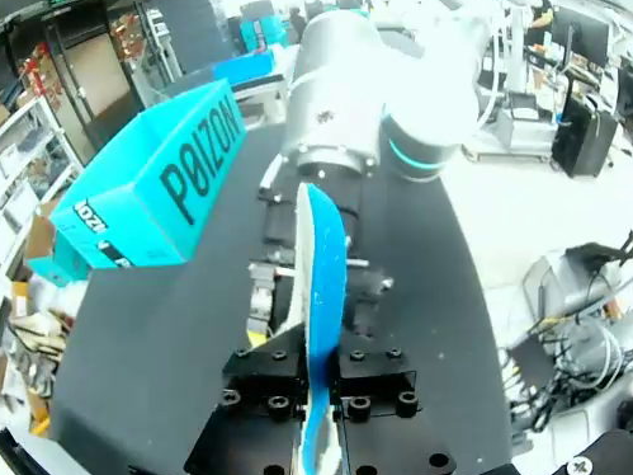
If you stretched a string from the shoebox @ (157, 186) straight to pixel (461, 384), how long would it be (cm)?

Approximately 43 cm.

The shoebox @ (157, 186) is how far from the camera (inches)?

Approximately 12 in.

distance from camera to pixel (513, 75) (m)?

Approximately 1.31 m.

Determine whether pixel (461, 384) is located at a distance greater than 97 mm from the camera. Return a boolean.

True

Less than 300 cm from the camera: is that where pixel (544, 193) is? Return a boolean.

True

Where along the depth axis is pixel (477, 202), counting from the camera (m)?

Approximately 1.33 m.

